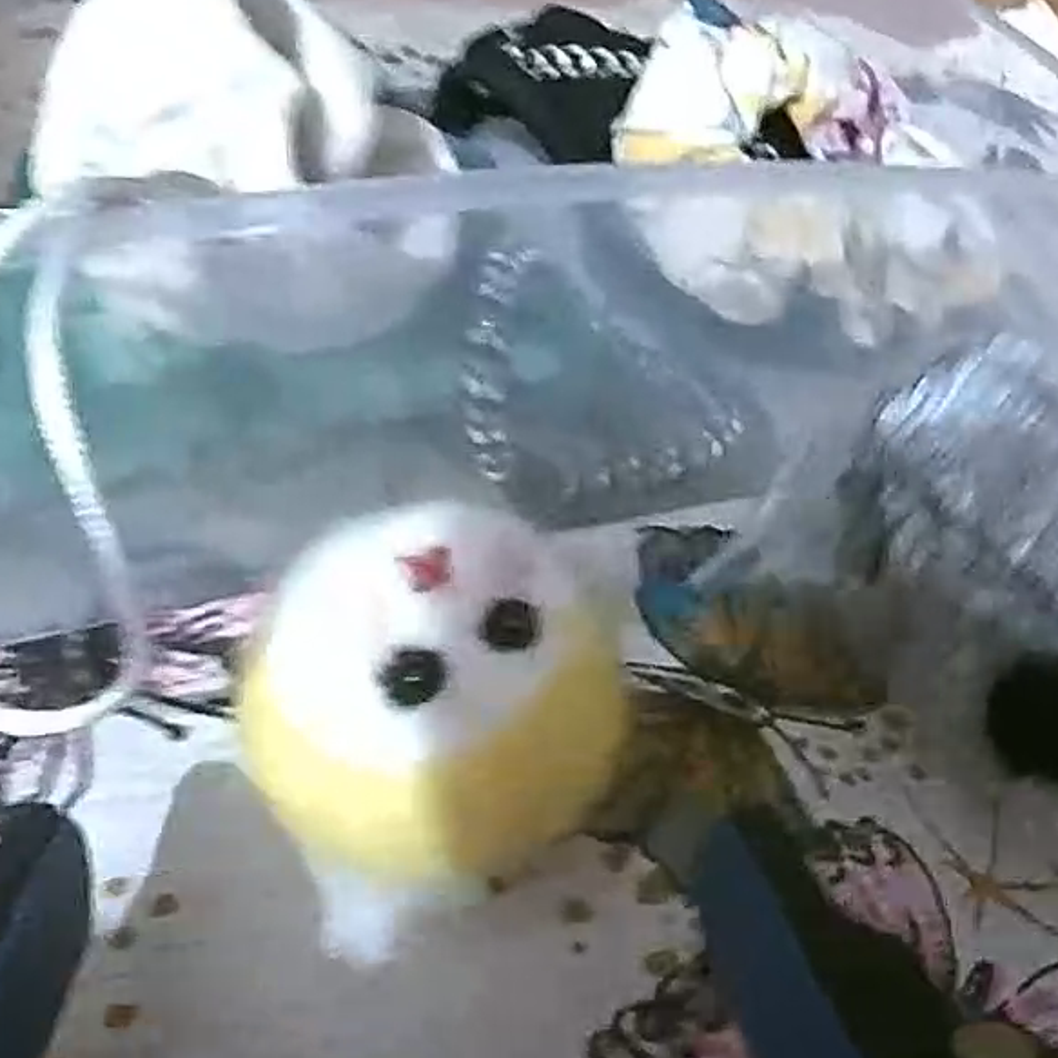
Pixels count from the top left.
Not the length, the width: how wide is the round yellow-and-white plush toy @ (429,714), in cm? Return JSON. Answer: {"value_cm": 4.7}
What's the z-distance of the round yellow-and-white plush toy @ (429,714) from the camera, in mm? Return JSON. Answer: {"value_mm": 127}
